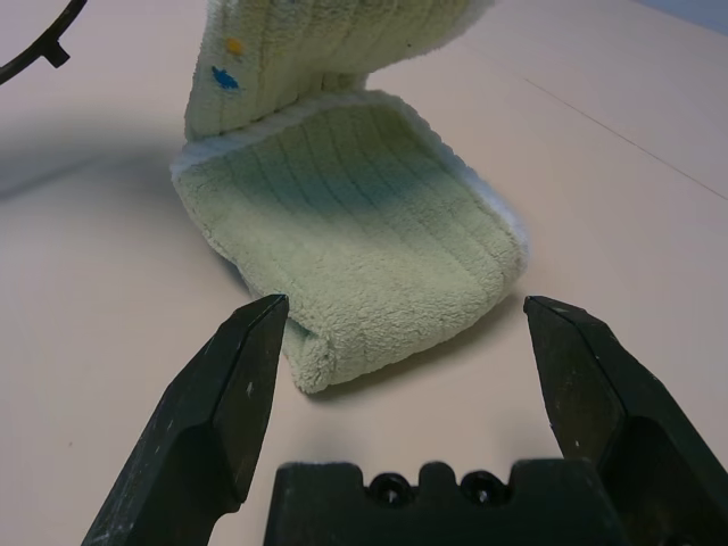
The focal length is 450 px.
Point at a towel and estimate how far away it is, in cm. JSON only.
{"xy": [342, 209], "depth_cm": 21.3}
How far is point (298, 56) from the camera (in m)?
0.190
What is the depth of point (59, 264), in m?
0.204
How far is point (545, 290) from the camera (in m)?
0.242
